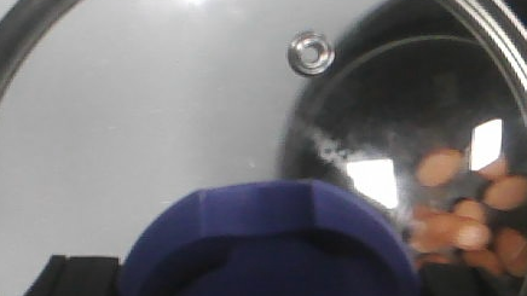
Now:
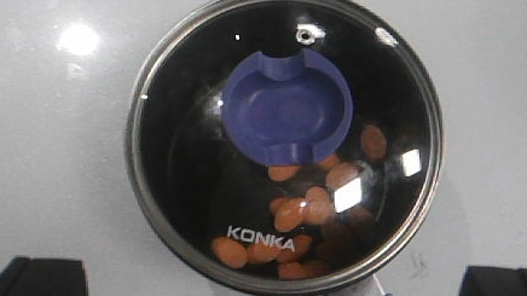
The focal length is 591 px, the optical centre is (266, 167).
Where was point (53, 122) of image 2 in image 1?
[167, 59]
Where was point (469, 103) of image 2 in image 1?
out of view
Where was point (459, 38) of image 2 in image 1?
out of view
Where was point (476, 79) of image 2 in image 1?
out of view
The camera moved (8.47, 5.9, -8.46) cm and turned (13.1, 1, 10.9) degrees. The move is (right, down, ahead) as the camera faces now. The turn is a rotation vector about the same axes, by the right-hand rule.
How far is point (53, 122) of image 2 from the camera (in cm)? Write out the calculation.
Match in image 1: (167, 59)
Lens distortion: small
Corrected for the turn = (167, 59) rotated by (-13.1, -1, -10.9) degrees = (152, 216)
Disparity in x = 152 - 53 = 99 px
Pixels from centre = 152 - 266 = -114 px
Depth = (focal length * move right - pixels from centre * move ahead) / disparity = (591 * 8.47 - (-114) * (-8.46)) / 99 = (5005.77 - 964.44) / 99 = 4041.33 / 99 = 40.8 cm
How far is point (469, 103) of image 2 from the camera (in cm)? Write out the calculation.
Match in image 1: out of view, so can't triangulate
Depth: about 41.7 cm
